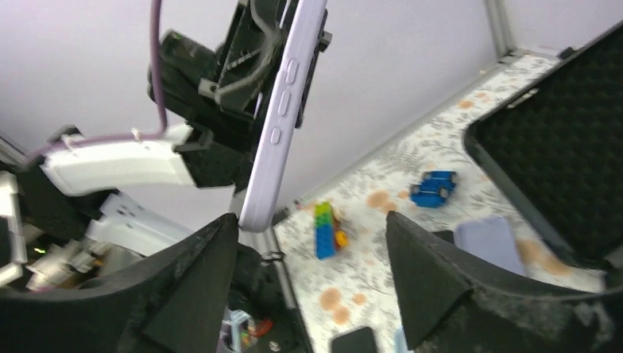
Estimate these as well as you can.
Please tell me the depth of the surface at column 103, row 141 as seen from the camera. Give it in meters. 0.409
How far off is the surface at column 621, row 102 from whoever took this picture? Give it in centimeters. 41.4
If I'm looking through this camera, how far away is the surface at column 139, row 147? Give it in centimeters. 38.5
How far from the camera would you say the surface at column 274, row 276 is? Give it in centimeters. 67.5
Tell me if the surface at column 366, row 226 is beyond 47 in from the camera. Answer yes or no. no
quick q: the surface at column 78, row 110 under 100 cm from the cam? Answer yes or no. yes
